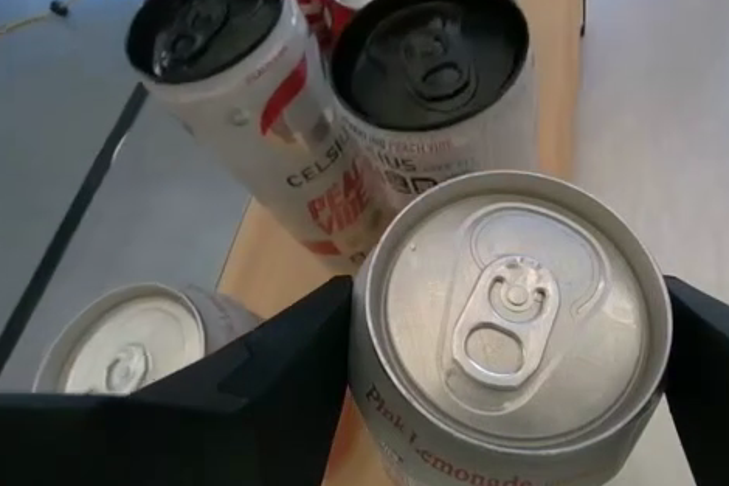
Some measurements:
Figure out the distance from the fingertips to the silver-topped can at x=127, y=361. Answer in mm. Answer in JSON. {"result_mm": 108}
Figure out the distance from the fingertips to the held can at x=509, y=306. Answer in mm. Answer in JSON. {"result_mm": 21}
